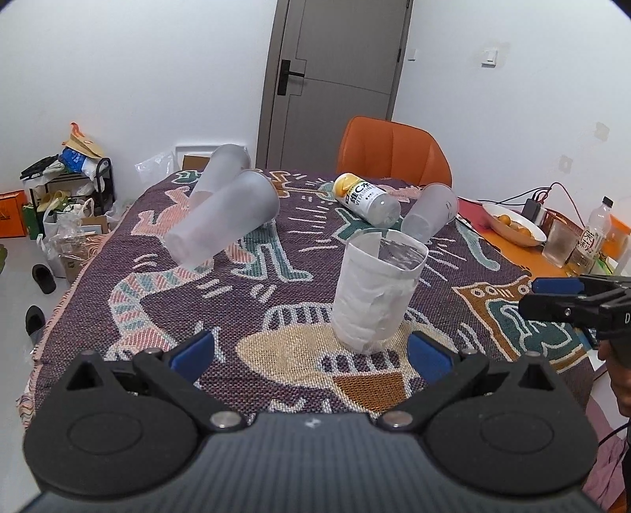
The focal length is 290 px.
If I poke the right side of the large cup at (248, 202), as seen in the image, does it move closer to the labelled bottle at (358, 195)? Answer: No.
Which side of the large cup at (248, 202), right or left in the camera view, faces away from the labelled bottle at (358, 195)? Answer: Left.
